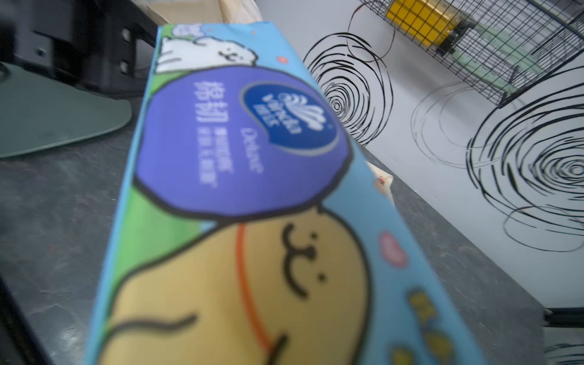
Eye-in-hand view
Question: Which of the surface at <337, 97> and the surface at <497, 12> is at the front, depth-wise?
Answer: The surface at <497, 12>

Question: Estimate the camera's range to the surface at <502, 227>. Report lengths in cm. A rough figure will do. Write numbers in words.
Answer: Fifty-one centimetres

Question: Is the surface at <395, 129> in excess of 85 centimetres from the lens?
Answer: Nope

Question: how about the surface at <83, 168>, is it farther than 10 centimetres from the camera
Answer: Yep

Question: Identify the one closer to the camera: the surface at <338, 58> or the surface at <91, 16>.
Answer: The surface at <91, 16>

